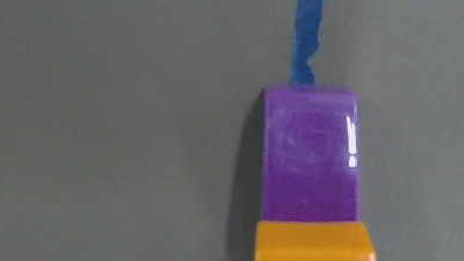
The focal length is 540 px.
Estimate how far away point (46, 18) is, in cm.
19.9
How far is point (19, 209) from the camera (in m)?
0.206
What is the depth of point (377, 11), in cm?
19.9
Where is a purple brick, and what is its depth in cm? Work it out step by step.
Location: (310, 156)
Edges: (263, 152), (357, 154)
Size in pixels = sqrt((357 - 263)^2 + (154 - 152)^2) = 94 px
Real size: about 3.0 cm
Depth = focal length * real size / size in pixels = 540 * 3.0 / 94 = 17.2 cm
